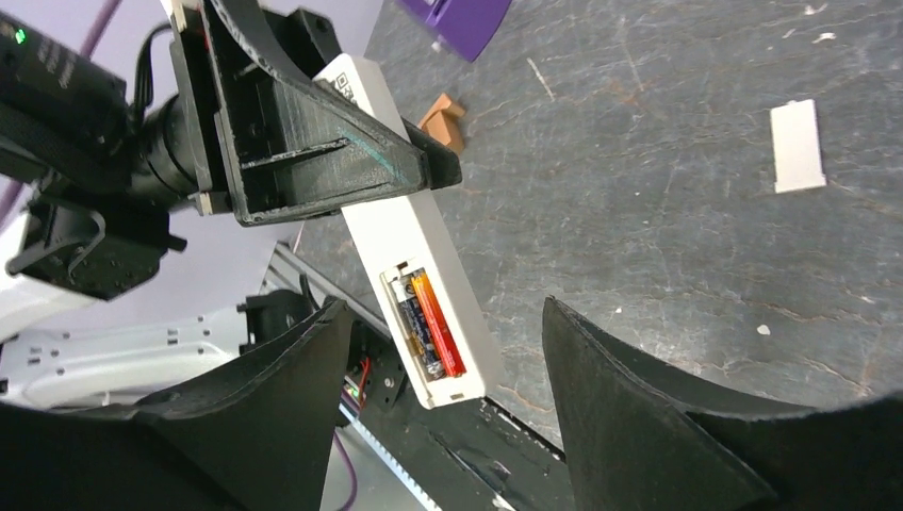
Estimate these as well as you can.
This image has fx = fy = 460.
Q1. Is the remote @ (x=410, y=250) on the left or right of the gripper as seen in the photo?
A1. The remote @ (x=410, y=250)? left.

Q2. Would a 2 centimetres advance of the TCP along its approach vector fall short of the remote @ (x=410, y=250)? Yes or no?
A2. Yes

